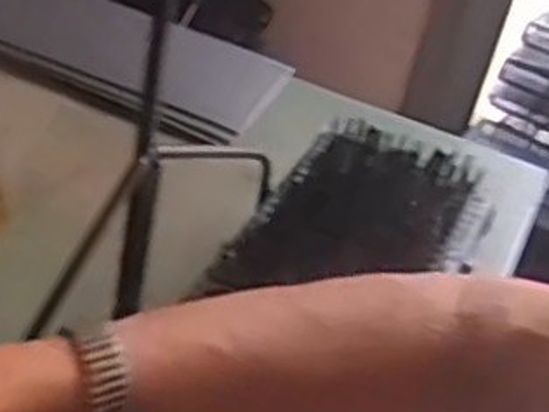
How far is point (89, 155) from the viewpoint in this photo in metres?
0.817

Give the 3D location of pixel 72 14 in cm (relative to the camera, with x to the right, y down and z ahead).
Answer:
(-22.7, -21.5, 110.9)

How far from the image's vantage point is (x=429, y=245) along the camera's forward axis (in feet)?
2.334

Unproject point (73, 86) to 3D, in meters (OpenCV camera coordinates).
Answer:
(-0.200, -0.119, 0.988)

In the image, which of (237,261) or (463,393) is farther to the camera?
(237,261)

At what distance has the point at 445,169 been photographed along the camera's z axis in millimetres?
754

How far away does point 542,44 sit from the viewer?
1.803 meters

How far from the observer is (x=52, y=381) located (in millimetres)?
360

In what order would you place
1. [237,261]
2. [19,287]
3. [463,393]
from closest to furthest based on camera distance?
[463,393]
[237,261]
[19,287]

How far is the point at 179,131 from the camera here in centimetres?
93.0

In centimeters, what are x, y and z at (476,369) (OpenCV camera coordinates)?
(8.2, 6.6, 42.8)

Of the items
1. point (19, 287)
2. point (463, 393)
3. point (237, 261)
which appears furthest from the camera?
point (19, 287)

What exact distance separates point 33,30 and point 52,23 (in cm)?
2.9

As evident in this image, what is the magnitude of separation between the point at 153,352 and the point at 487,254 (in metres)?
0.591

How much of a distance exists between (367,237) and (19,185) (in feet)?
0.933

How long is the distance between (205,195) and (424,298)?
0.410 meters

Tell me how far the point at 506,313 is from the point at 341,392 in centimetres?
7.3

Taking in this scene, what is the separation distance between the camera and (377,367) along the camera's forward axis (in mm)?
419

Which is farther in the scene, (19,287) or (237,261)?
(19,287)

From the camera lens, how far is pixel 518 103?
1.901 metres

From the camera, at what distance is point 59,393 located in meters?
0.361

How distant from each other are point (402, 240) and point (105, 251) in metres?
0.254
